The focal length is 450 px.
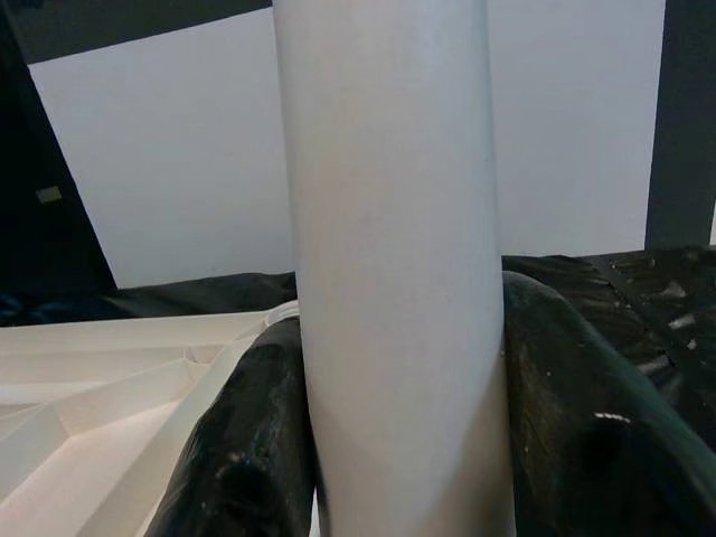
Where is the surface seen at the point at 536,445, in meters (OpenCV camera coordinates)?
(0.023, 0.024, 0.060)

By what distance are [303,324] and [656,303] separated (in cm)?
40.6

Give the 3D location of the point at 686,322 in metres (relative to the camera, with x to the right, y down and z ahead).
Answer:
(0.250, 0.044, 0.347)

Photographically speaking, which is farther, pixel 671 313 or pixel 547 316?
pixel 671 313

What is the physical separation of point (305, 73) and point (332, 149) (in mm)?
11

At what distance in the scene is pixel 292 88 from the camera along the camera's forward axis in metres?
0.06

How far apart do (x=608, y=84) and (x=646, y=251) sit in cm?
18.5

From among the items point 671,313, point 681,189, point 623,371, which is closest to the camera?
point 623,371

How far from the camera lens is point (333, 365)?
0.216 ft

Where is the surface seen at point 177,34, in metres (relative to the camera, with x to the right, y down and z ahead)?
(-0.235, -0.299, 0.584)

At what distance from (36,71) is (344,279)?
811mm

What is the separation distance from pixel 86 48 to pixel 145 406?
53.1 centimetres

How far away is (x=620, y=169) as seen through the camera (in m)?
0.51

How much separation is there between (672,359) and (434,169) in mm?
327

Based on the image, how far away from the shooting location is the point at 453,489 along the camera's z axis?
66 millimetres

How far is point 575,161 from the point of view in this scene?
1.701 ft

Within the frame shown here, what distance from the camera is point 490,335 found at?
0.221 feet

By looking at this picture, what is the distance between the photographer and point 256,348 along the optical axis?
0.233 ft

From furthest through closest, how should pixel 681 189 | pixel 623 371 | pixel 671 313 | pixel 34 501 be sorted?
pixel 681 189 → pixel 671 313 → pixel 34 501 → pixel 623 371

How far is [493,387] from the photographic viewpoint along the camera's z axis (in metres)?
0.07

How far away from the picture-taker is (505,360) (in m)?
0.07

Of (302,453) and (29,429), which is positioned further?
(29,429)

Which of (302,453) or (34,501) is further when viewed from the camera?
(34,501)
